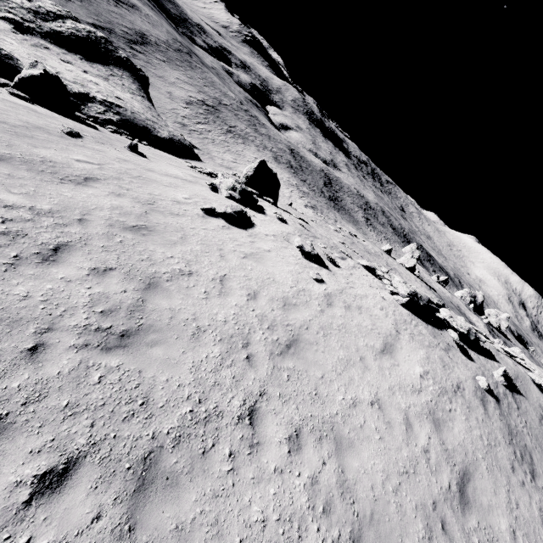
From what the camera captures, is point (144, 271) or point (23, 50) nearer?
point (144, 271)

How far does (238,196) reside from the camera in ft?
46.6

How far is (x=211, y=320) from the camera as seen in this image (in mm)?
7164

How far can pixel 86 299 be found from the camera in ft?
18.8

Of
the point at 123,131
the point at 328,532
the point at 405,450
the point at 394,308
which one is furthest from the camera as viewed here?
the point at 123,131

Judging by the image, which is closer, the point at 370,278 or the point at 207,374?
the point at 207,374

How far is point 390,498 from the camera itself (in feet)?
19.6

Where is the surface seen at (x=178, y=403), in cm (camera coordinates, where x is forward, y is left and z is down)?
(520, 178, 253)

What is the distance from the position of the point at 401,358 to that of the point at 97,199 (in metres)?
11.7

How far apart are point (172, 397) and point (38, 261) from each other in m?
4.08

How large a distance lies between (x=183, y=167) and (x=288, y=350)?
15441 mm

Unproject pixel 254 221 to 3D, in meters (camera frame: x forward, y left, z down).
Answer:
(13.34, 0.85, -2.48)

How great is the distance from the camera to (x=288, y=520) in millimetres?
4738

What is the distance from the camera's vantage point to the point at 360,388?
26.1ft

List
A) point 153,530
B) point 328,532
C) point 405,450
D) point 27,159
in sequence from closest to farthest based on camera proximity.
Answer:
point 153,530 < point 328,532 < point 405,450 < point 27,159

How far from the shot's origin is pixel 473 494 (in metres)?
7.24

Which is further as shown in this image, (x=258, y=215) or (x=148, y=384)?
(x=258, y=215)

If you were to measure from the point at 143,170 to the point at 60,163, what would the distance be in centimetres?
358

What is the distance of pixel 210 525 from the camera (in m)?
4.19

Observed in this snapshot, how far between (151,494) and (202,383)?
1973mm

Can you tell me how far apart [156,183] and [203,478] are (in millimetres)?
10901

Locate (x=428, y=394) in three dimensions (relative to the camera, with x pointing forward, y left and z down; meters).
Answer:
(9.14, -5.30, 4.13)

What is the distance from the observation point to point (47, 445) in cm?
381
